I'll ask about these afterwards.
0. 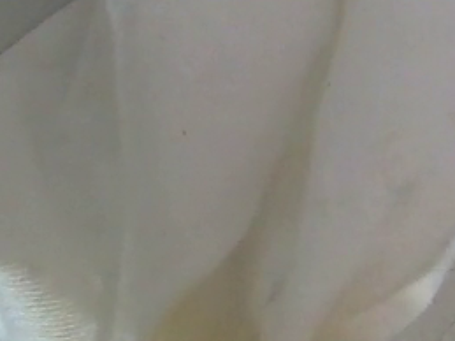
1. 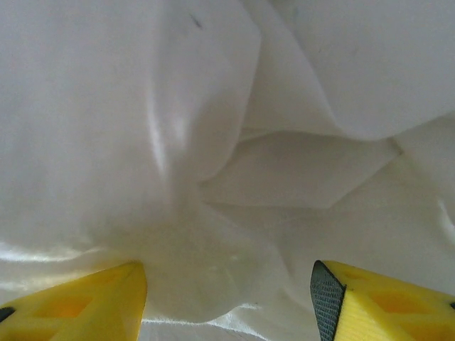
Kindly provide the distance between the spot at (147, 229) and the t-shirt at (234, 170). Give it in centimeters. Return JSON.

{"result_cm": 4.2}

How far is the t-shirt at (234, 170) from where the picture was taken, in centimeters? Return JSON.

{"result_cm": 11.6}

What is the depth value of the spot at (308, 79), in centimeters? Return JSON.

{"result_cm": 10.4}

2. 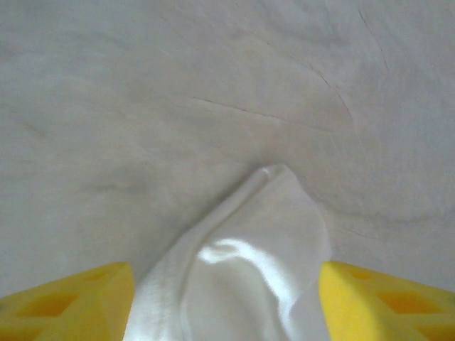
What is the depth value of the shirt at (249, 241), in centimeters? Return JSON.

{"result_cm": 17.0}

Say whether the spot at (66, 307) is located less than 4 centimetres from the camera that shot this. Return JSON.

{"result": false}

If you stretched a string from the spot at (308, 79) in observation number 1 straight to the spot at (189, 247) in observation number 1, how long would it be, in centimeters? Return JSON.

{"result_cm": 7.5}

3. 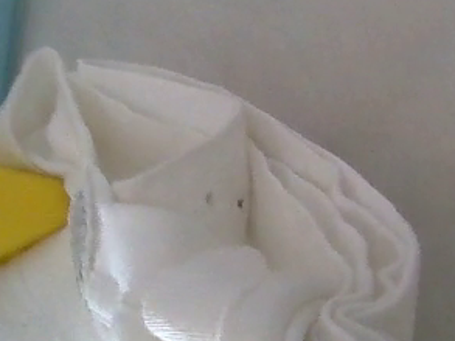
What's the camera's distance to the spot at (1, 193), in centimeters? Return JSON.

{"result_cm": 20.8}

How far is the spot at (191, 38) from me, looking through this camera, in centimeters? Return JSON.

{"result_cm": 32.5}

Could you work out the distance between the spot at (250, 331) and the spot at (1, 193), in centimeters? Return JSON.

{"result_cm": 14.4}

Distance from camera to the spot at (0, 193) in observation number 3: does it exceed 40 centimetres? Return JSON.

{"result": false}

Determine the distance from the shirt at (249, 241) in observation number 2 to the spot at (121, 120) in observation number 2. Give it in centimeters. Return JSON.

{"result_cm": 10.1}

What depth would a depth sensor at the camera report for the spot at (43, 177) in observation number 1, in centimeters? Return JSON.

{"result_cm": 9.3}

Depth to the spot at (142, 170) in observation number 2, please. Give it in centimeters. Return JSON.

{"result_cm": 15.3}

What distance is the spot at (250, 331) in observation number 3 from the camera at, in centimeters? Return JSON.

{"result_cm": 8.6}

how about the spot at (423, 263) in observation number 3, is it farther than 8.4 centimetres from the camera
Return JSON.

{"result": true}

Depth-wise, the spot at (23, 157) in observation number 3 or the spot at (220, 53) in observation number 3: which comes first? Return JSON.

{"result": "spot at (23, 157) in observation number 3"}

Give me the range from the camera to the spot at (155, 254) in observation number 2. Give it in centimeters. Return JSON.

{"result_cm": 15.3}

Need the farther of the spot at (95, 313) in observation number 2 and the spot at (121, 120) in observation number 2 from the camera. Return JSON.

{"result": "spot at (121, 120) in observation number 2"}

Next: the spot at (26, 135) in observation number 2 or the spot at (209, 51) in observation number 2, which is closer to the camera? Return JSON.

{"result": "spot at (26, 135) in observation number 2"}

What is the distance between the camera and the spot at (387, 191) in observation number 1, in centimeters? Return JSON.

{"result_cm": 10.2}

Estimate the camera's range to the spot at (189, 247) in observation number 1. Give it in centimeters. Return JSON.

{"result_cm": 10.1}

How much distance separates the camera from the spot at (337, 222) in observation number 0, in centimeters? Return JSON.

{"result_cm": 11.0}

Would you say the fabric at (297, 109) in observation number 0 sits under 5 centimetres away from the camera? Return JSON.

{"result": false}

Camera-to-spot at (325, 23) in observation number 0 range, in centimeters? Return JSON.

{"result_cm": 12.6}

